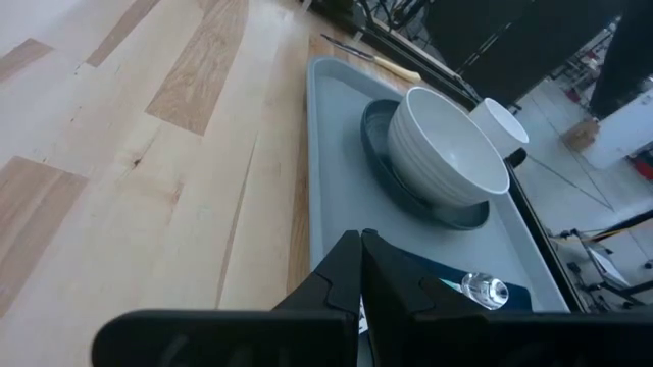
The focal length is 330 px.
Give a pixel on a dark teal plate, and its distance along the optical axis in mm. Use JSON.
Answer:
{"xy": [380, 128], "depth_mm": 398}

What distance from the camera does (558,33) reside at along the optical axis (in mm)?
3297

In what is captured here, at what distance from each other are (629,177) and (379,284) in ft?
18.065

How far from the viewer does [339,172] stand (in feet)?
1.109

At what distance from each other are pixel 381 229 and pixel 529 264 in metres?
0.248

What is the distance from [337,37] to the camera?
552 mm

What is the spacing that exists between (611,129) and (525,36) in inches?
73.78

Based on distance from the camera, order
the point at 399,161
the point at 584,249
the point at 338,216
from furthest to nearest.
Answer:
the point at 584,249
the point at 399,161
the point at 338,216

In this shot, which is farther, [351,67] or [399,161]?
[351,67]

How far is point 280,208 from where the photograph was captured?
270mm

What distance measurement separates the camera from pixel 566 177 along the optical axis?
4037 mm

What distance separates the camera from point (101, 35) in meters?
0.275

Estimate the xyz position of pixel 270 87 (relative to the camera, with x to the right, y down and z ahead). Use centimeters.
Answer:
(-6.2, -10.7, 36.4)

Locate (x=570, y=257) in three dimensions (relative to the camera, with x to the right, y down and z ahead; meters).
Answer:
(2.080, 0.620, 2.807)

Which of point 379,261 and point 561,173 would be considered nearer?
point 379,261

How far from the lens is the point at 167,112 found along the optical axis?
26.5 centimetres

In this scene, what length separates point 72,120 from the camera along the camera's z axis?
21.7 cm

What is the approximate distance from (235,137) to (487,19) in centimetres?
400.4

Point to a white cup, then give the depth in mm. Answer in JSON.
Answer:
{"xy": [501, 124], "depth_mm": 450}
